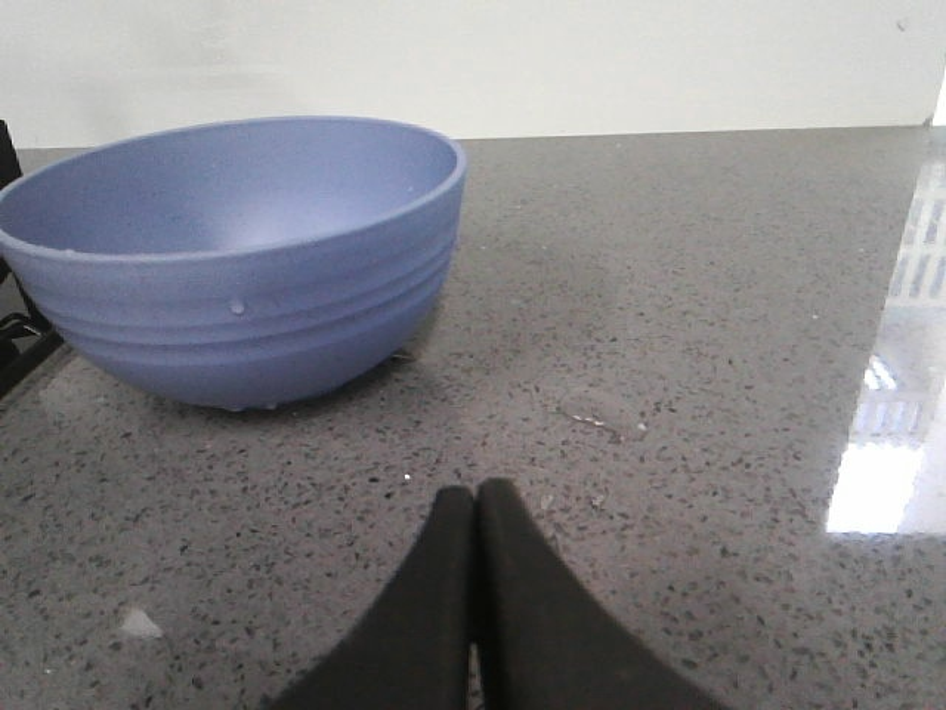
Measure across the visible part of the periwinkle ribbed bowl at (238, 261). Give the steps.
True size ~ 12.3 cm
Edge pixels: (23, 287), (454, 244)
Apparent size = sqrt((454 - 23)**2 + (287 - 244)**2) = 433 px
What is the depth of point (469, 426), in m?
0.236
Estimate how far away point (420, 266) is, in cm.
21.7
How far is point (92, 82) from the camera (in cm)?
54.7
